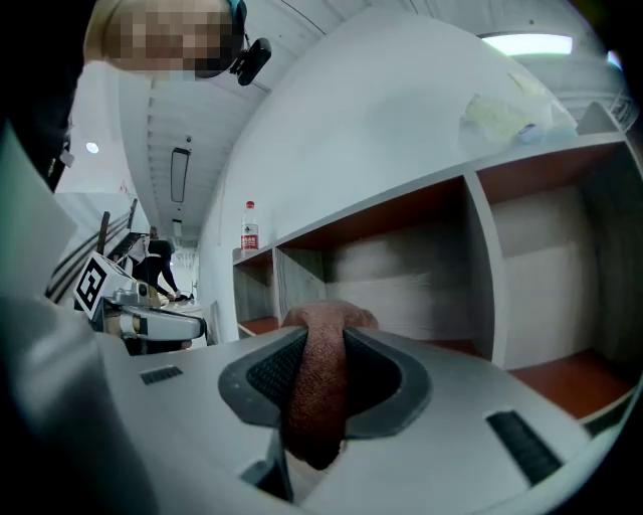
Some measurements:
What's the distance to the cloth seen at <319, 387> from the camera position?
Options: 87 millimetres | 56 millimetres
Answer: 87 millimetres
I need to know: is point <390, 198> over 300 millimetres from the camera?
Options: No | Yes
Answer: No
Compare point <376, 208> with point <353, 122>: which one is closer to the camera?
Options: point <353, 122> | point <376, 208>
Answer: point <376, 208>
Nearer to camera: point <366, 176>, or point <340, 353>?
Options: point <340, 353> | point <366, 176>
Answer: point <340, 353>
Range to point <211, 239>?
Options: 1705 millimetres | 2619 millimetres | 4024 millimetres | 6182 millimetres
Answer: 1705 millimetres
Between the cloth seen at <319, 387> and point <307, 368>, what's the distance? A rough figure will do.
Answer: 17 millimetres.
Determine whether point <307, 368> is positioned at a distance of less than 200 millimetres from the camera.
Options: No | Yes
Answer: Yes
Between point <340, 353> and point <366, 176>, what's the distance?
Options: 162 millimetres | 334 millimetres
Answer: 334 millimetres
